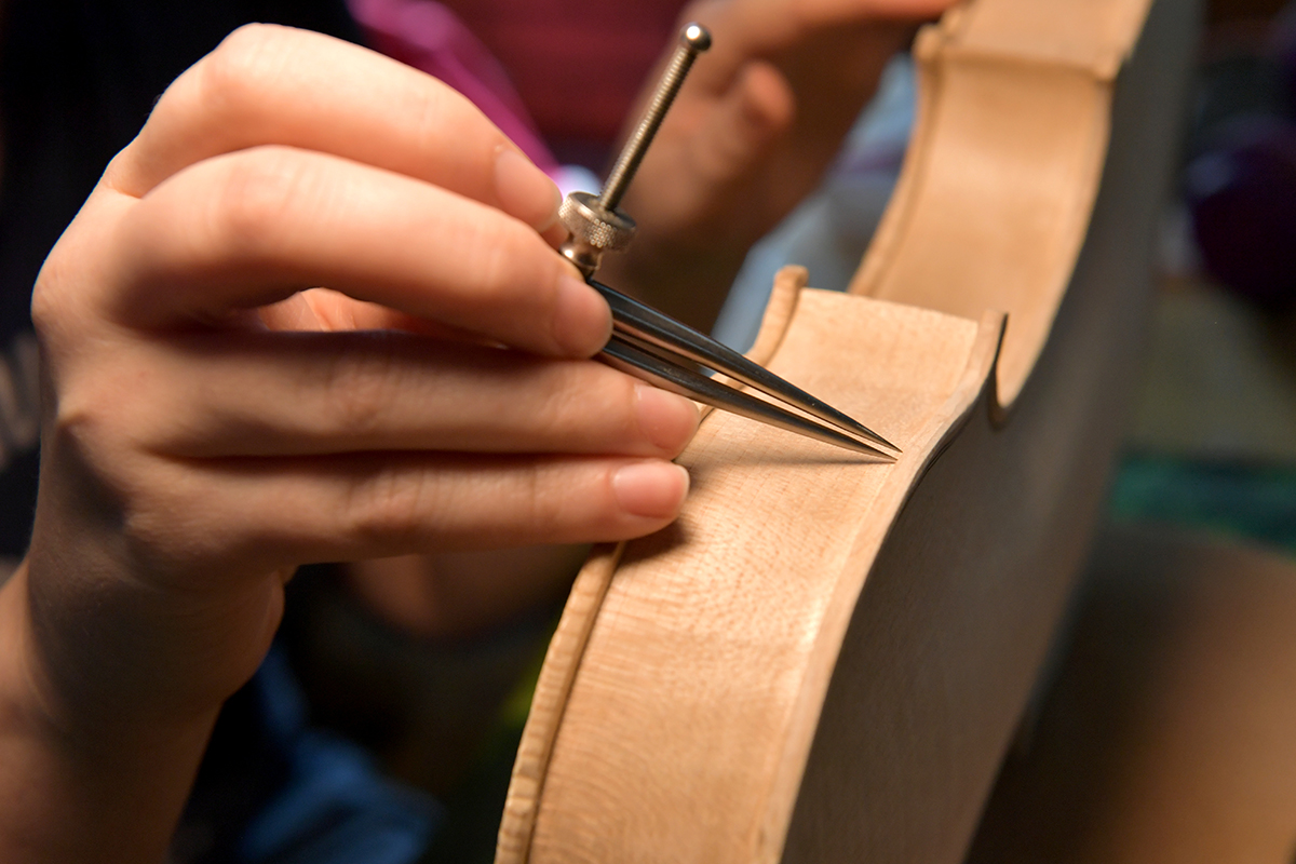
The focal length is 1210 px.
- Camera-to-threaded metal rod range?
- 6.2 inches.
